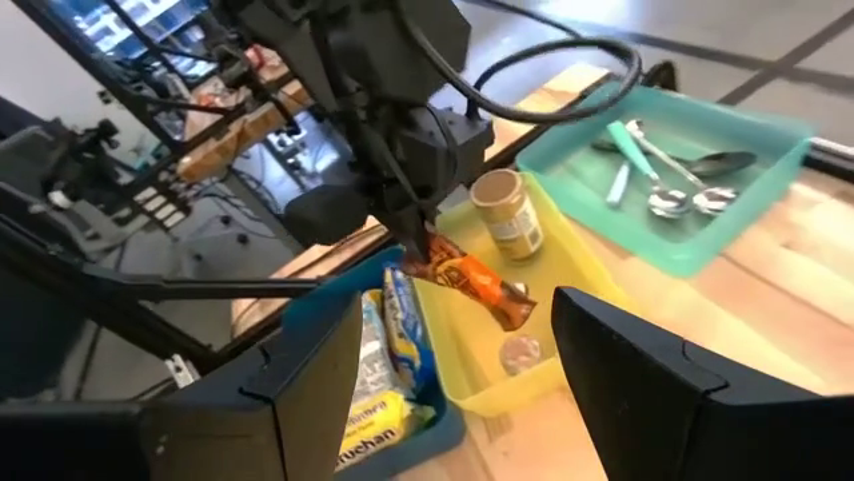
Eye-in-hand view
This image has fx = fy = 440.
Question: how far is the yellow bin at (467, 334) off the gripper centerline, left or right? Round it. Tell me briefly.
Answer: About 0.04 m to the right, I think.

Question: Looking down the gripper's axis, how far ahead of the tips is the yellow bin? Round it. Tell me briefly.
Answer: 0.34 m.

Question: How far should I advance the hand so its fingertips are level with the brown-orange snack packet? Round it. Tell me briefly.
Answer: 0.24 m ahead.

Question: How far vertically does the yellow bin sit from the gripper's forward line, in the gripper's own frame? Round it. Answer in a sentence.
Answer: Jog 0.23 m down.

